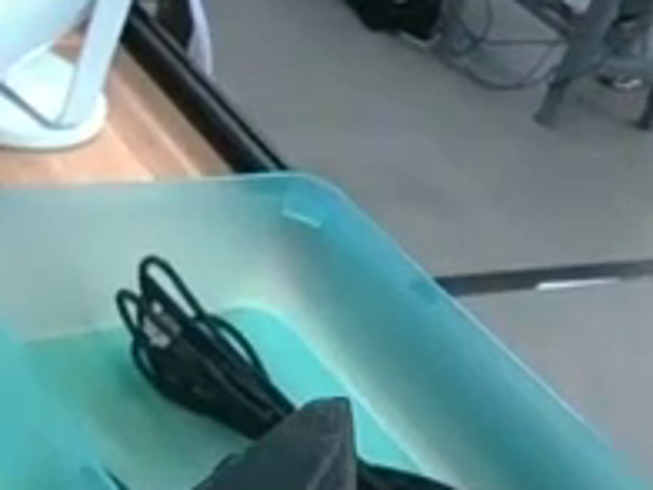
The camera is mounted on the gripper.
the surface at <644, 461> ↔ the surface at <444, 95> distance (m) = 1.5
the surface at <504, 321> ↔ the surface at <274, 395> distance (m) = 1.9
the surface at <68, 318> ↔ the surface at <618, 331> distance (m) = 2.1
nearer item, the surface at <68, 318> vs the surface at <644, 461> = surface at <68, 318>
more remote of the surface at <558, 328> and the surface at <274, 395> = surface at <558, 328>
measured depth of the surface at <618, 331> (m) = 2.4
the surface at <444, 95> z distance from camera (m) = 3.2
the surface at <504, 321> range from camera (m) = 2.3
